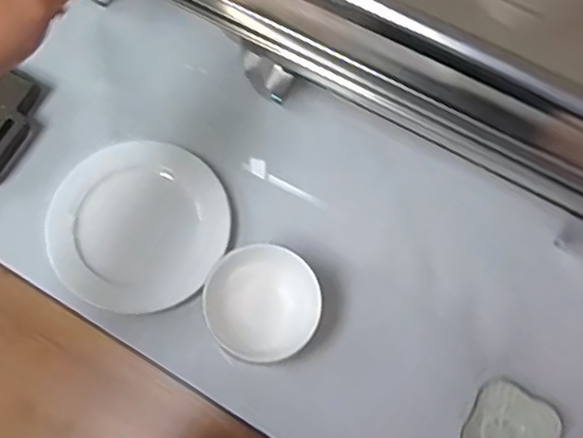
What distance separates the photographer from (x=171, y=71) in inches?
34.51

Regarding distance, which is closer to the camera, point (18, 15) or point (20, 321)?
point (18, 15)

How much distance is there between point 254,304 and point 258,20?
28.1 centimetres

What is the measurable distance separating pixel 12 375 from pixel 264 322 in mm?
1219

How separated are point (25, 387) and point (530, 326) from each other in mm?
1360

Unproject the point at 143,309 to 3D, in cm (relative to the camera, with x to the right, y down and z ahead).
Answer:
(-16.3, 10.0, 71.5)

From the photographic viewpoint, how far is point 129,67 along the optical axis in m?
0.857

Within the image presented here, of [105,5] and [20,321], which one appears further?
[20,321]

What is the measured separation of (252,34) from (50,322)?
49.91 inches

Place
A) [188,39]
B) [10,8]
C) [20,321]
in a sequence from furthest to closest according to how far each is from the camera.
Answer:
[20,321] > [188,39] > [10,8]

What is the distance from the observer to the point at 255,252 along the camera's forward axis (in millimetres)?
677

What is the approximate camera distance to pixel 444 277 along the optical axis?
0.760m

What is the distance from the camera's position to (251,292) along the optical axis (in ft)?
2.216

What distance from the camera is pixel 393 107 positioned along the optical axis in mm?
686

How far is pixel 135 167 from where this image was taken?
76.5cm

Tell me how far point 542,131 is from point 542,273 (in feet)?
0.644

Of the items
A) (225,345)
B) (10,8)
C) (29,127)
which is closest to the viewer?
(10,8)

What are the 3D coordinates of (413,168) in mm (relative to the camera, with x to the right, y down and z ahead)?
(154, -64, 834)

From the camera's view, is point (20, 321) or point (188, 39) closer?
point (188, 39)

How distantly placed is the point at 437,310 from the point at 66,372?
4.016 ft

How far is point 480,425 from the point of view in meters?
0.683

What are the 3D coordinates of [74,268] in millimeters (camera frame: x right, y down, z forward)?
(-242, 55, 727)

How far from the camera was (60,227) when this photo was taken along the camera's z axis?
0.739 metres
